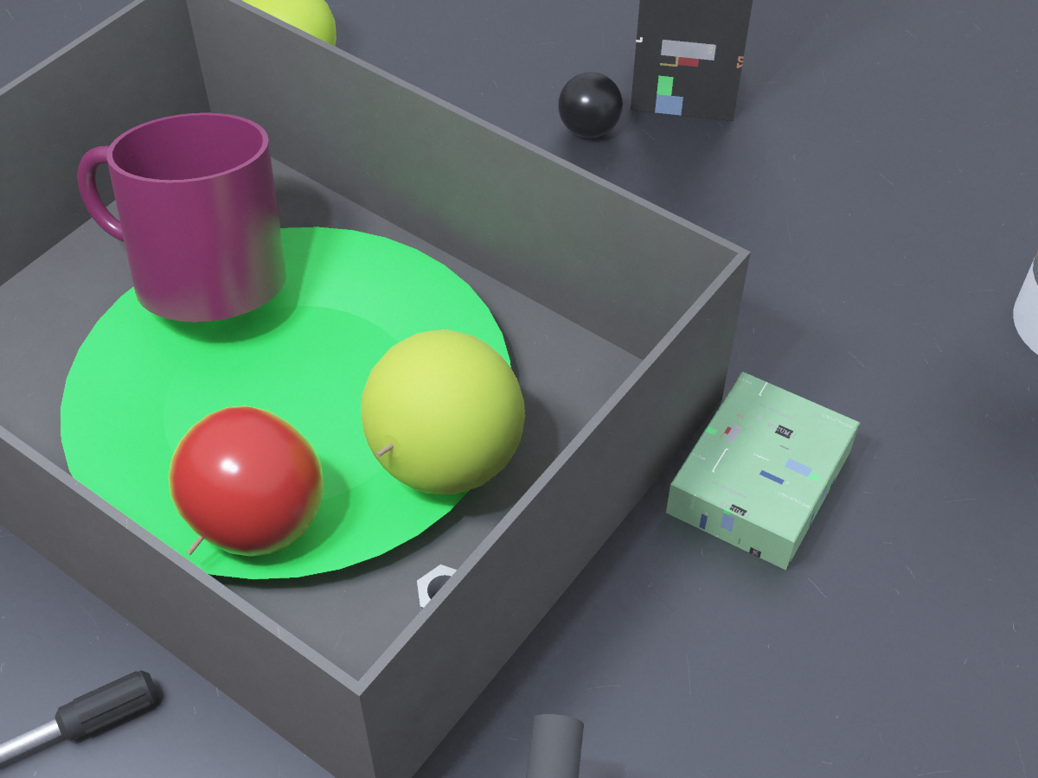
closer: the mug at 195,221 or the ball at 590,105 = mug
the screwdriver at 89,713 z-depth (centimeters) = 63.5
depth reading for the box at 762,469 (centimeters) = 71.0
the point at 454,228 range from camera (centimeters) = 82.0
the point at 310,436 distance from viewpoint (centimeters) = 74.9
